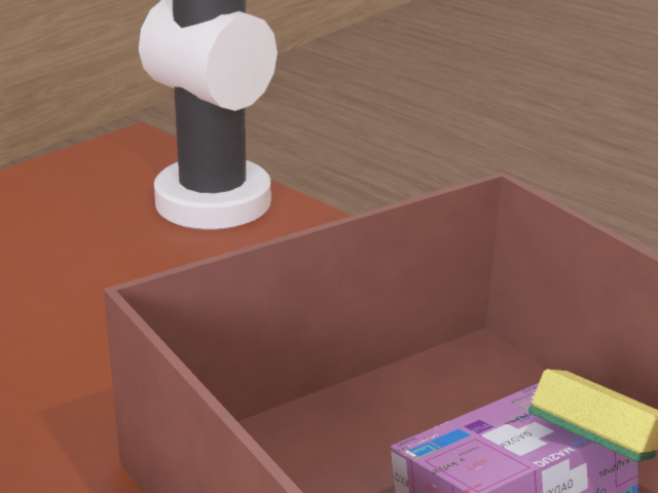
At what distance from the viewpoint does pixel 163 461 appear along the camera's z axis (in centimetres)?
80.5

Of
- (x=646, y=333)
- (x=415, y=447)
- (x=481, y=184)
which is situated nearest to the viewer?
(x=415, y=447)

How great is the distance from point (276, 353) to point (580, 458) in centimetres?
27.8

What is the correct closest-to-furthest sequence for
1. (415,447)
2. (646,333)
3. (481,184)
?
(415,447)
(646,333)
(481,184)

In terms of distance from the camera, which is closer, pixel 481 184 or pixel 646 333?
pixel 646 333

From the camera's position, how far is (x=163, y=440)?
792 millimetres

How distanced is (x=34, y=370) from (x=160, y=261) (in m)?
0.228

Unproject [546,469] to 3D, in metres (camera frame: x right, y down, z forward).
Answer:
(0.155, 0.160, 0.780)

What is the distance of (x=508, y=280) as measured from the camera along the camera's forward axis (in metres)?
1.041

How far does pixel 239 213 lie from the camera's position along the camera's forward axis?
126.2 centimetres

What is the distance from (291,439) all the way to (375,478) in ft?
0.279

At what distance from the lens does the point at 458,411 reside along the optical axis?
0.970 m

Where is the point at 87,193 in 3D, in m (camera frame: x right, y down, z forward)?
(-0.299, -0.066, 1.343)

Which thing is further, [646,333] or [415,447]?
[646,333]

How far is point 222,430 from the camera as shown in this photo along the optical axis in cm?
69.0

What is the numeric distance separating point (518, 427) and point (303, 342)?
213 mm

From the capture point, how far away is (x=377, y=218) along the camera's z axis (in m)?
0.942

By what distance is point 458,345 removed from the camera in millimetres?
1061

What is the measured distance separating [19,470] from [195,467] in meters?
0.220

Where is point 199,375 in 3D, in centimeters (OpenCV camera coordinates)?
(-10.7, 10.7, 90.3)

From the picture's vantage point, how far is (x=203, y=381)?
908mm

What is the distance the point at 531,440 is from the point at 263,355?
0.802 ft
